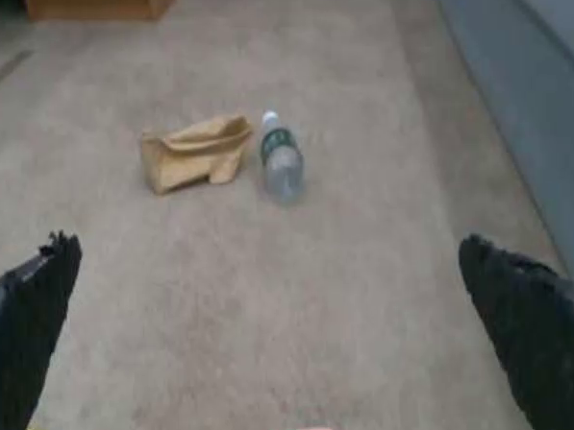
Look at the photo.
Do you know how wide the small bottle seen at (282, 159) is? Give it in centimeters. 6.1 centimeters
